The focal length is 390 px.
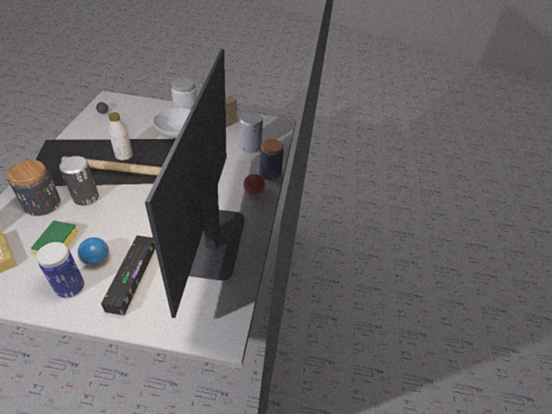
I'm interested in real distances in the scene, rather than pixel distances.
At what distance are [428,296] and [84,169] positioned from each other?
4.540 feet

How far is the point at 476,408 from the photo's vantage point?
4.345 feet

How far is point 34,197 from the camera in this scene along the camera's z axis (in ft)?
3.125

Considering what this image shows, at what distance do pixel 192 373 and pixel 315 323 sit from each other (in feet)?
1.596

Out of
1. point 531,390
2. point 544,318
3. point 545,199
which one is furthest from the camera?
point 545,199

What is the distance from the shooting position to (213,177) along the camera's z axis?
814 mm

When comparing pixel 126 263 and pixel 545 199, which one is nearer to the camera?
pixel 126 263

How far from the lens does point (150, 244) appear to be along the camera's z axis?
918mm

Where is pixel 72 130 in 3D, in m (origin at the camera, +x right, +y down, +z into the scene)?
(-0.668, -0.250, 1.270)

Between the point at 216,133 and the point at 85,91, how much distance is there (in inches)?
82.01

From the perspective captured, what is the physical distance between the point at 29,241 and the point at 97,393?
0.620 m

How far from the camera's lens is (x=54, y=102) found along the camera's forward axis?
8.059 ft

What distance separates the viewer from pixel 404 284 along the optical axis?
1666 mm

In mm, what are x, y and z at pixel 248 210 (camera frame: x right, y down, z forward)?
(-75, 8, 1074)

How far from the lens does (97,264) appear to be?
34.91 inches

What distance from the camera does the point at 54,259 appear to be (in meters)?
0.765

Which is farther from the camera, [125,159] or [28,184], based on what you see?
[125,159]
